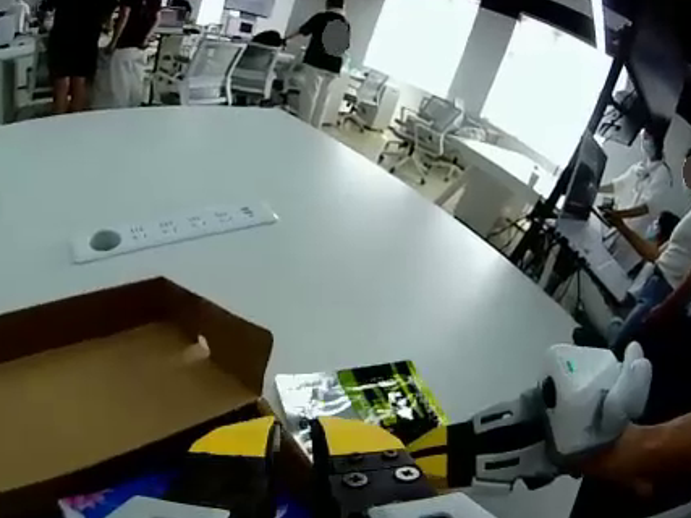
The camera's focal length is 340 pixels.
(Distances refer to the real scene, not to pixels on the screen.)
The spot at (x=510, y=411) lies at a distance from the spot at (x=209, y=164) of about 0.590 m.
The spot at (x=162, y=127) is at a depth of 0.658 m.
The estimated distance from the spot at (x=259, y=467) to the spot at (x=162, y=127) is 0.787 m.
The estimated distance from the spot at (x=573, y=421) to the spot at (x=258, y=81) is 3.284 m.
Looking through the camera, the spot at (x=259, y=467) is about 0.074 m away.
